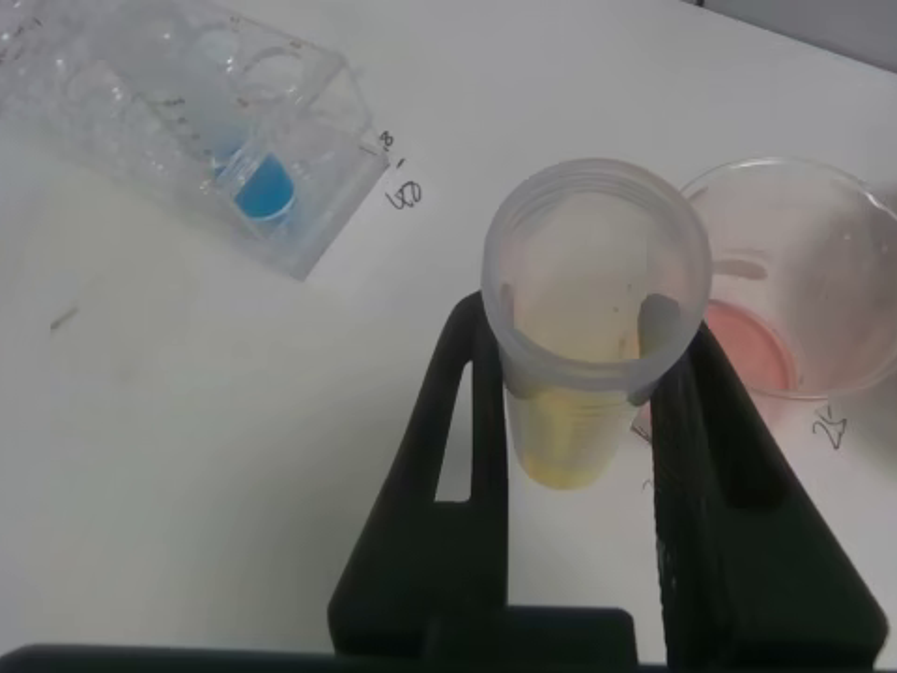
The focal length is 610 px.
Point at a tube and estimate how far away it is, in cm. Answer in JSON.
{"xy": [266, 187], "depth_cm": 27.6}
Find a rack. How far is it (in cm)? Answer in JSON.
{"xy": [137, 85], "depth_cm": 21.6}
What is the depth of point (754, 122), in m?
0.329
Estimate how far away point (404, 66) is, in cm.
35.8
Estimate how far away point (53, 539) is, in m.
0.264
